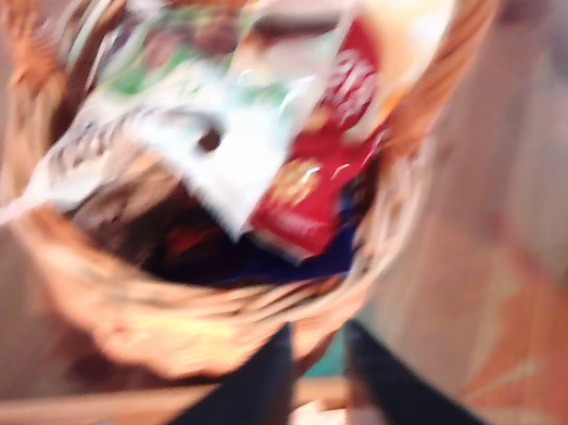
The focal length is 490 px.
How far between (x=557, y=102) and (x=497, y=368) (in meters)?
0.230

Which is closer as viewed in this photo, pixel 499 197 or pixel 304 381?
pixel 304 381

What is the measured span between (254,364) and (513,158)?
12.88 inches

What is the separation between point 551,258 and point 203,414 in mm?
316

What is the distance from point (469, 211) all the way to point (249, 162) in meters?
0.211

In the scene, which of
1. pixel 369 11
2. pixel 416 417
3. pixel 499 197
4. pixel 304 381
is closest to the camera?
pixel 416 417

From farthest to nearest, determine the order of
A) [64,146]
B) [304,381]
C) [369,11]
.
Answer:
[304,381] → [64,146] → [369,11]

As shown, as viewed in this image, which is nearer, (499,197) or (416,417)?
(416,417)

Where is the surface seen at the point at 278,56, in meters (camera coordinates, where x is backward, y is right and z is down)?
(-0.198, -0.002, -0.062)

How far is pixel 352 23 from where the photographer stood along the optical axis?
182 mm

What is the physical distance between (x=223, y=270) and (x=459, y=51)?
0.126 metres

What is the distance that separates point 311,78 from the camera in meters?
0.196

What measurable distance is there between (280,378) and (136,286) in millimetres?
100

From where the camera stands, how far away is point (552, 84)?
405 mm

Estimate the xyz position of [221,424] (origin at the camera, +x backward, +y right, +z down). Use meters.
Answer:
(-0.080, -0.010, 0.035)

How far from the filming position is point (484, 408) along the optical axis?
0.284 meters

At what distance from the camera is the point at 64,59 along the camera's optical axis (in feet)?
0.758

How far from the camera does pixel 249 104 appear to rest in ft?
0.646

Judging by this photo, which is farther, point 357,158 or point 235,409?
point 357,158

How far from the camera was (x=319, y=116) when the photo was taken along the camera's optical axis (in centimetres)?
20.0

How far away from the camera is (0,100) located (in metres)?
0.356

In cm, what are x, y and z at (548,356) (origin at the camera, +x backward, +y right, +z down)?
(-30.0, 16.6, 9.0)

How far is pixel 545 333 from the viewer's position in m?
0.306
